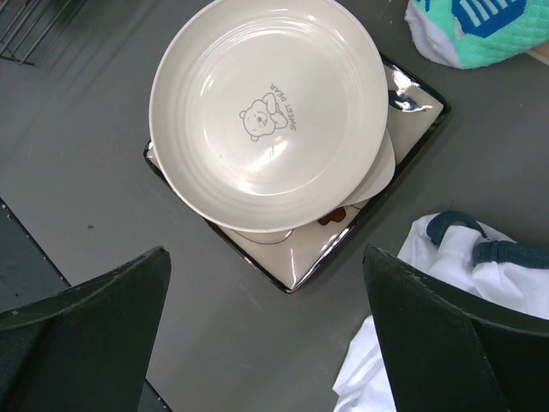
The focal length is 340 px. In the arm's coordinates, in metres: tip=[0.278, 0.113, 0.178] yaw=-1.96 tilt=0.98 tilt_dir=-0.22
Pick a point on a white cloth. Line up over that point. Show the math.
White cloth: pixel (509, 285)
Going straight down, the gripper lands at: (312, 246)
Error right in the image ≈ 0.132 m
Error up in the image ≈ -0.022 m
Image right, in the arm's axes = (cos(yaw), sin(yaw)) = (cos(-1.96), sin(-1.96)) = (-0.379, -0.925)
Image up, in the arm's axes = (-sin(yaw), cos(yaw)) = (0.925, -0.379)
Move = error right · image right + error up · image up = 0.132 · (-0.379, -0.925) + (-0.022) · (0.925, -0.379) = (-0.070, -0.114) m
New position = tip + move = (0.278, 0.113) + (-0.070, -0.114) = (0.208, -0.001) m
Length of the move = √((-0.070)² + (-0.114)²) = 0.134 m
Lined up before moving (within 0.02 m)? 0.134 ≥ 0.02, so no
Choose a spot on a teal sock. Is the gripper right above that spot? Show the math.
Teal sock: pixel (458, 33)
Going straight down, the gripper lands at: (312, 246)
Error right in the image ≈ 0.119 m
Error up in the image ≈ 0.164 m
Image right, in the arm's axes = (cos(yaw), sin(yaw)) = (cos(-1.96), sin(-1.96)) = (-0.379, -0.925)
Image up, in the arm's axes = (-sin(yaw), cos(yaw)) = (0.925, -0.379)
Move = error right · image right + error up · image up = 0.119 · (-0.379, -0.925) + 0.164 · (0.925, -0.379) = (0.107, -0.172) m
New position = tip + move = (0.278, 0.113) + (0.107, -0.172) = (0.385, -0.059) m
Length of the move = √(0.107² + (-0.172)²) = 0.203 m
Lined up (within 0.02 m)? 0.203 ≥ 0.02, so no
